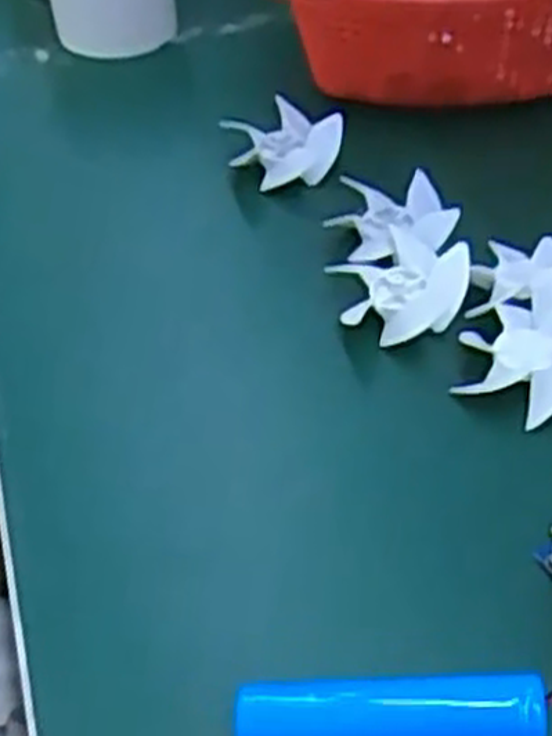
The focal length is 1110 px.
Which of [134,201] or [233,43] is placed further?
[233,43]

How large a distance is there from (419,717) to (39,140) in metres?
0.304

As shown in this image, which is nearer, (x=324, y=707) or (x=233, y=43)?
(x=324, y=707)

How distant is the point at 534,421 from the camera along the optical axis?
30.9cm

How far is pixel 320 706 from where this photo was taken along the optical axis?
0.232 meters

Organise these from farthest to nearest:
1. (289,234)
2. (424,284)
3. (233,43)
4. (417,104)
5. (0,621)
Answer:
(0,621) > (233,43) > (417,104) > (289,234) > (424,284)

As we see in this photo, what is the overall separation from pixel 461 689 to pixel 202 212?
0.753 ft

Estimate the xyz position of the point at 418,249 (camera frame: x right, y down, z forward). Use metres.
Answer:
(0.045, -0.037, 0.355)

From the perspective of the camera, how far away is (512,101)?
43.4 centimetres

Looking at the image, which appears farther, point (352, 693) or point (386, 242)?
point (386, 242)

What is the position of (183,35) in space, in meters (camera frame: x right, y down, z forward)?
(-0.038, -0.141, 0.496)

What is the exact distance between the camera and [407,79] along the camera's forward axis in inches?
16.60

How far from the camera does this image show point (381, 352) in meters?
0.340

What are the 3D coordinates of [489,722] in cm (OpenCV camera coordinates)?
(4.5, 7.6, 22.9)

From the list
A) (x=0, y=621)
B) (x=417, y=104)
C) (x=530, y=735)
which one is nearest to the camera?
(x=530, y=735)

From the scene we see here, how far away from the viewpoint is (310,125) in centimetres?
41.3

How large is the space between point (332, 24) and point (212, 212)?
0.079 m

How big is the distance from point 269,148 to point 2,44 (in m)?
0.162

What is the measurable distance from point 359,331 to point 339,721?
0.458ft

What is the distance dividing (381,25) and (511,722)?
26.4 centimetres

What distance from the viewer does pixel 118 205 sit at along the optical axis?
0.425 metres

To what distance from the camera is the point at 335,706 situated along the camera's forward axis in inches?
9.12

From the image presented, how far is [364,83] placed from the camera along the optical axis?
43.0 cm
